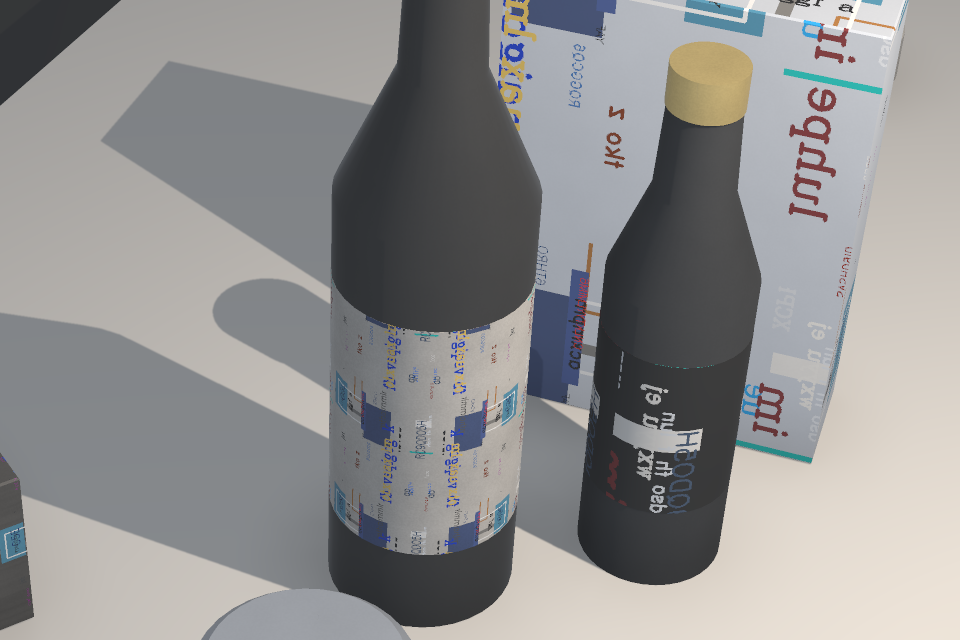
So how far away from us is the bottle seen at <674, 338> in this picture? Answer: 82.2cm
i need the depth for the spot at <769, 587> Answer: 90.4cm
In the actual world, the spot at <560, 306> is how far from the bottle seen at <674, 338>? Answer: 14.1cm
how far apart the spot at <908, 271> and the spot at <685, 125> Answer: 33.2cm
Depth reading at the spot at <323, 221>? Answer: 109.2cm
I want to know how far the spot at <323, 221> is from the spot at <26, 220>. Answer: 14.6cm
